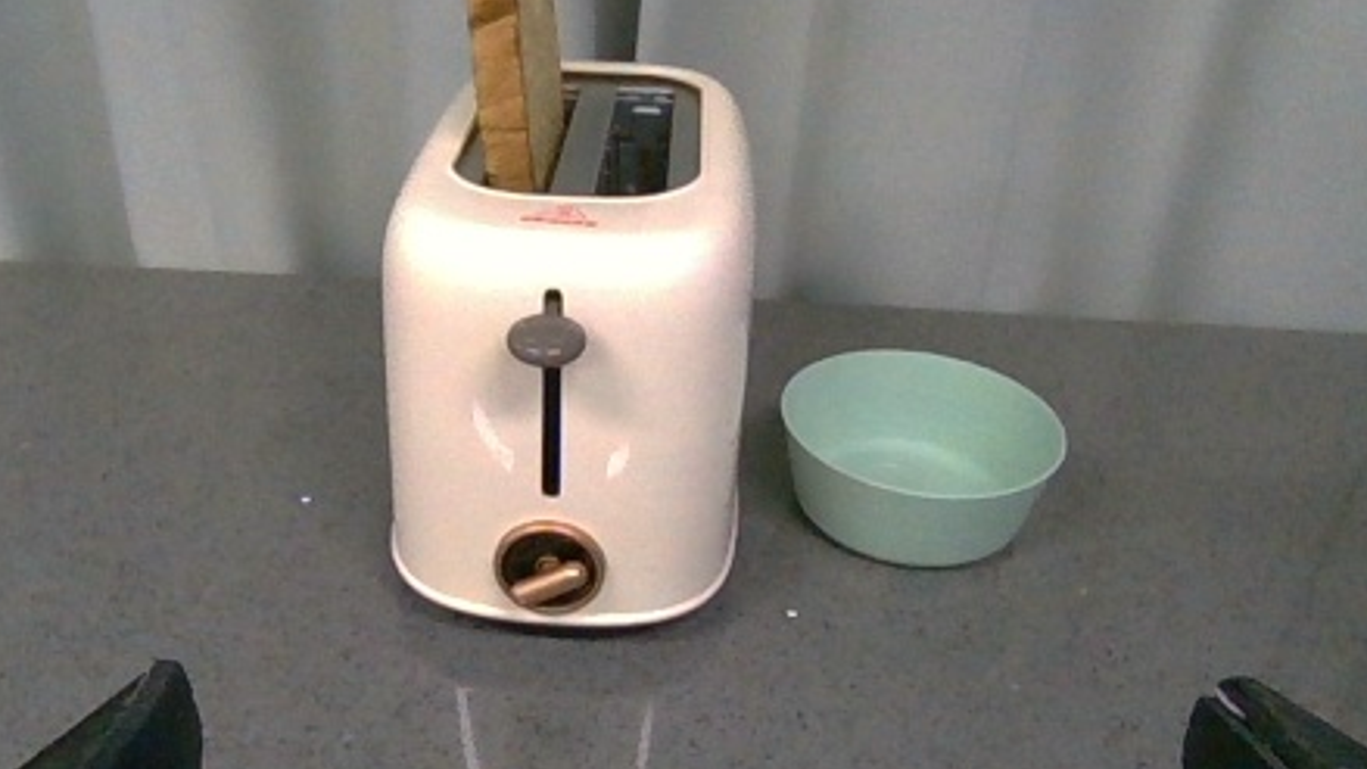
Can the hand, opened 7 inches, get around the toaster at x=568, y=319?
Yes

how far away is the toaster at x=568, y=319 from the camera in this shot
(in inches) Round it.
Looks like 15 inches.

